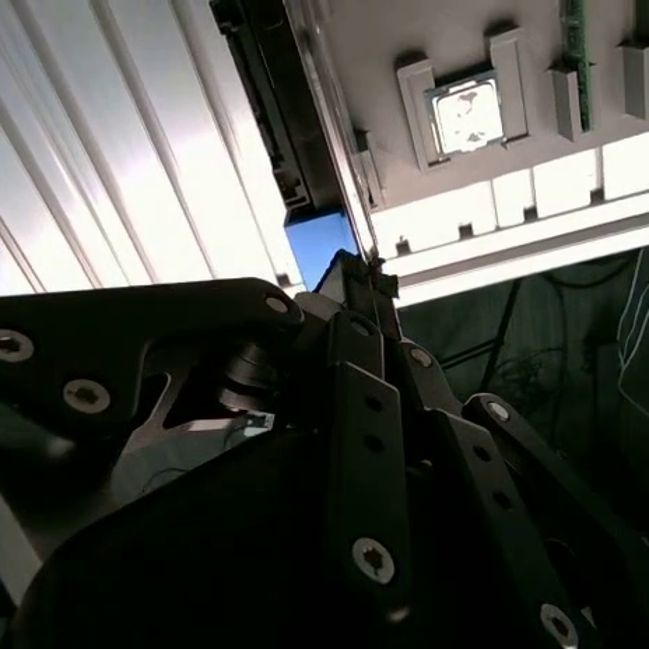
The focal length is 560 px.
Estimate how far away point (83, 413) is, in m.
0.070
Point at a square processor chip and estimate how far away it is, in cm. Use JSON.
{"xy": [465, 108], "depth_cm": 28.5}
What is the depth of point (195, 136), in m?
0.313
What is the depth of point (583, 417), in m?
1.424
